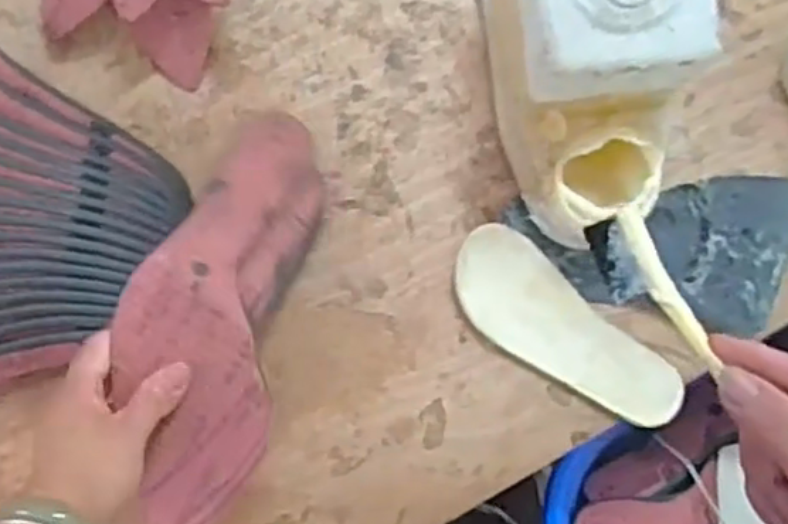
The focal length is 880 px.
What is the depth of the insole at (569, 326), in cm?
61.3
